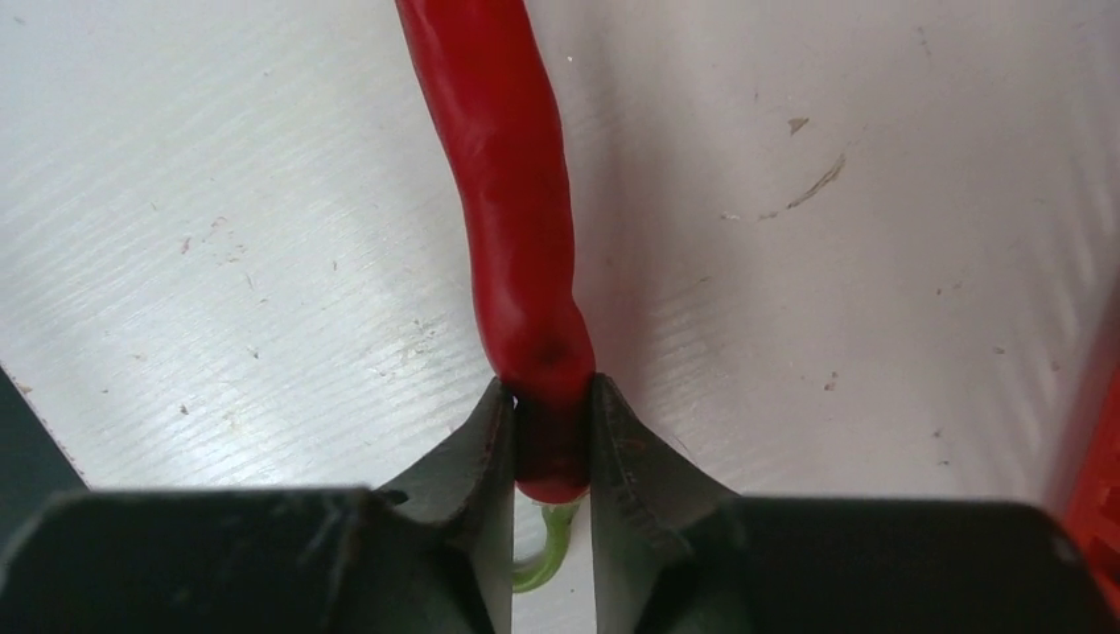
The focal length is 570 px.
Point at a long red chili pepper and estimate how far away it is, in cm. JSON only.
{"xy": [468, 36], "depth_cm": 11.5}
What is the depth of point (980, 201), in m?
0.150
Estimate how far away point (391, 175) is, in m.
0.152
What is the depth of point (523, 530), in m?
0.169
